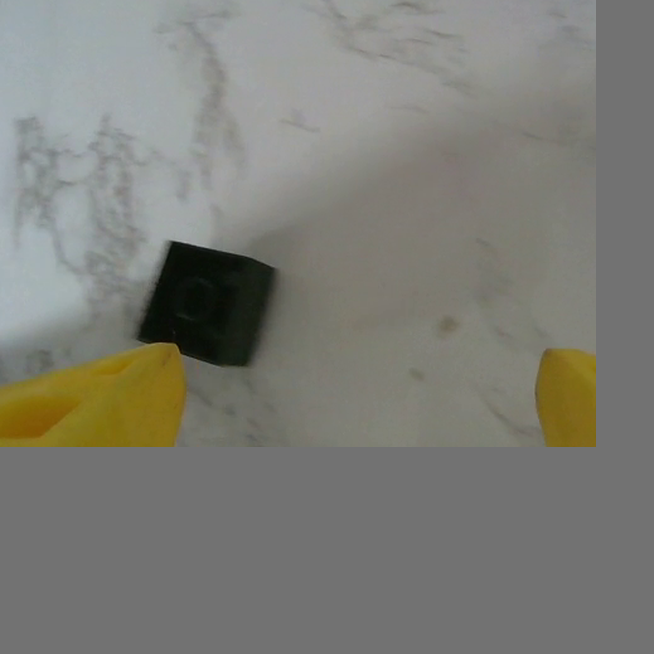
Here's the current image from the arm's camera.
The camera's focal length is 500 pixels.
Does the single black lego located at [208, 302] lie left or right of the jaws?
left
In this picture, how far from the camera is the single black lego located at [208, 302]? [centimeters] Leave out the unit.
14.6
